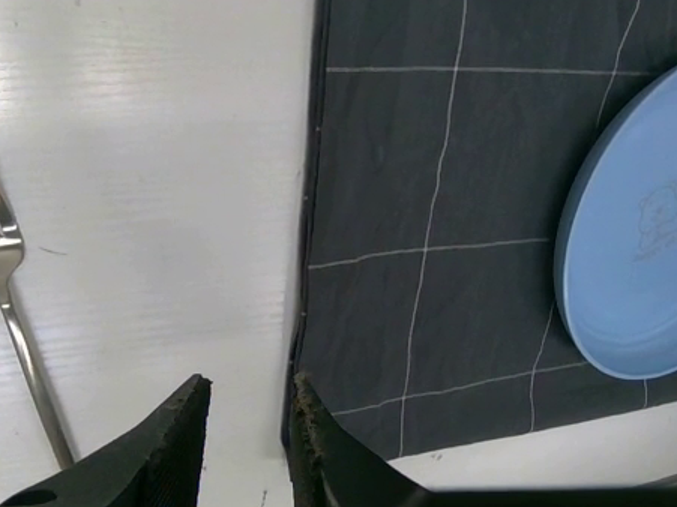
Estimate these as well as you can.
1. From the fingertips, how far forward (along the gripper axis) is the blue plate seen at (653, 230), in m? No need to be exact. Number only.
0.19
